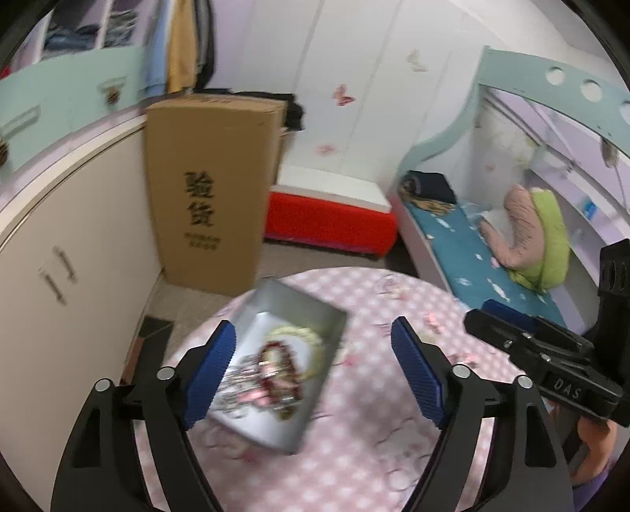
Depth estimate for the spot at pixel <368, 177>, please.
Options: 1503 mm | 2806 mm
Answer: 1503 mm
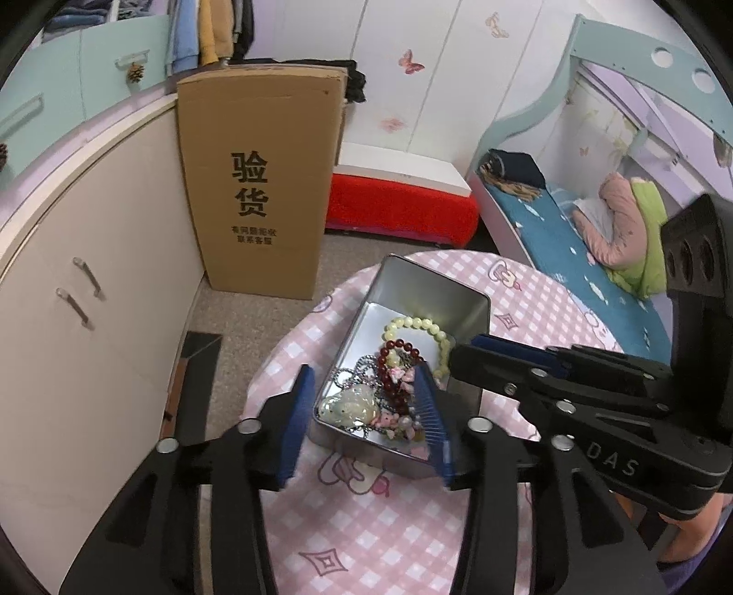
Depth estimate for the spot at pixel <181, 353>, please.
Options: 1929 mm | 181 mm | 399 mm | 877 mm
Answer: 877 mm
